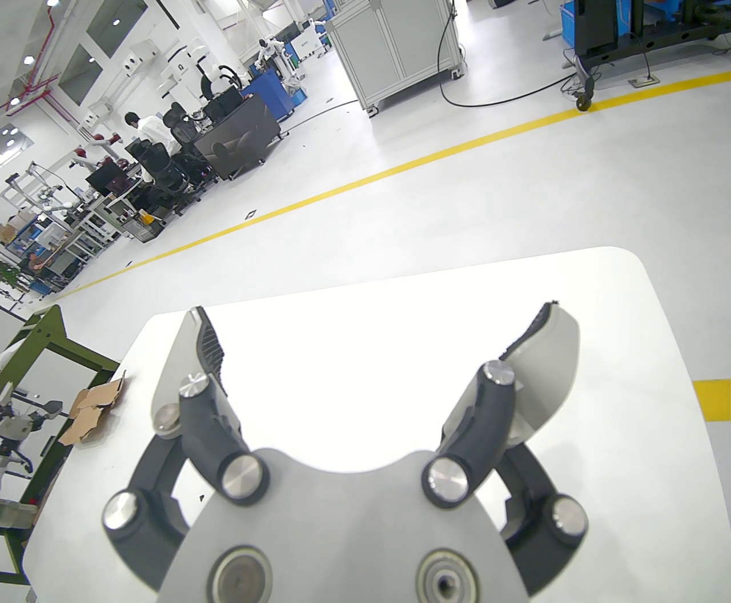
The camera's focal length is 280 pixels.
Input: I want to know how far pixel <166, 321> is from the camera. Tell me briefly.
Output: Measured from the camera, pixel <166, 321> is 66.3 centimeters away.
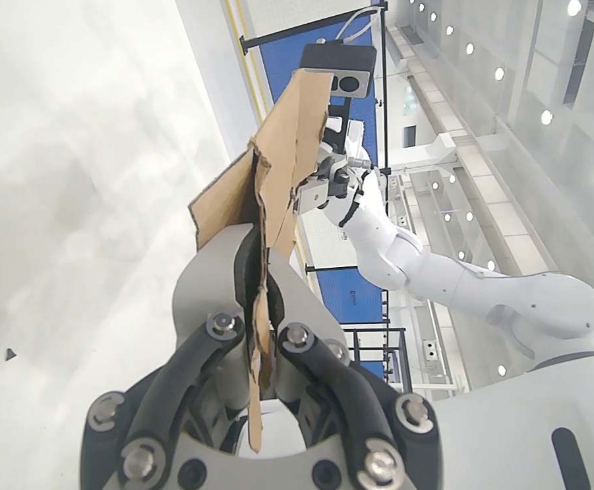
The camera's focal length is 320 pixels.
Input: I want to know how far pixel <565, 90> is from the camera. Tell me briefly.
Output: Measured from the camera, pixel <565, 90> is 425.1 centimeters away.
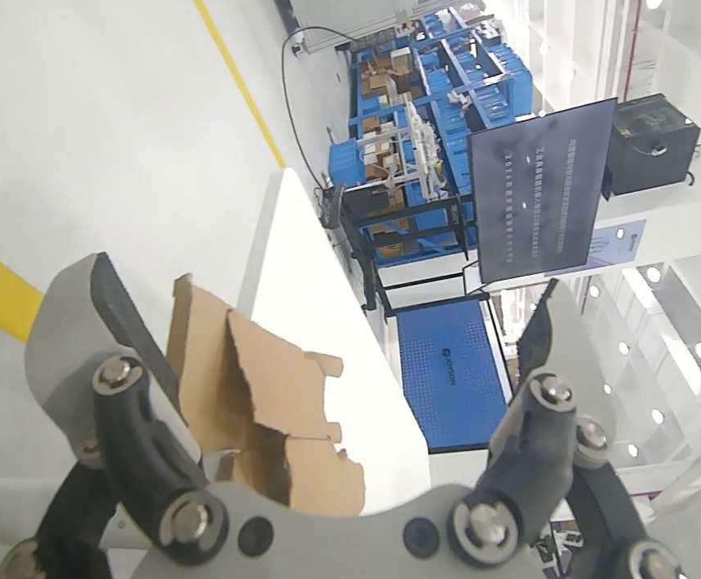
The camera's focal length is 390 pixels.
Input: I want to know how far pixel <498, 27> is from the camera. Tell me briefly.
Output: Measured from the camera, pixel <498, 27> is 493.2 centimeters away.
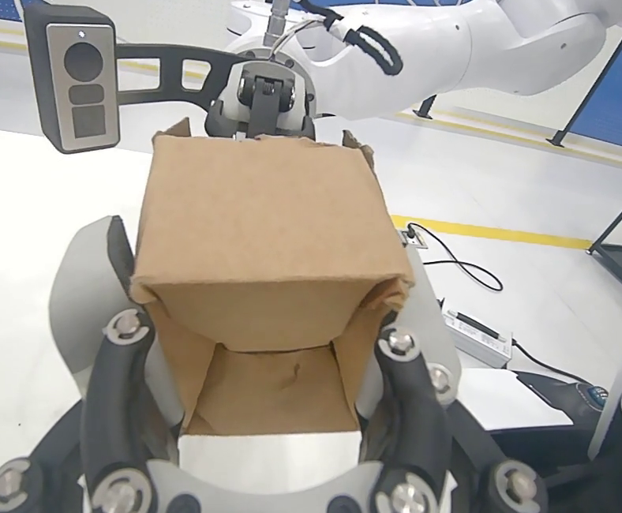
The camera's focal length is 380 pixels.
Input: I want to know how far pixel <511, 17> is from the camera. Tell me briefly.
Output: Measured from the camera, pixel <511, 17> is 35.7 centimeters away.
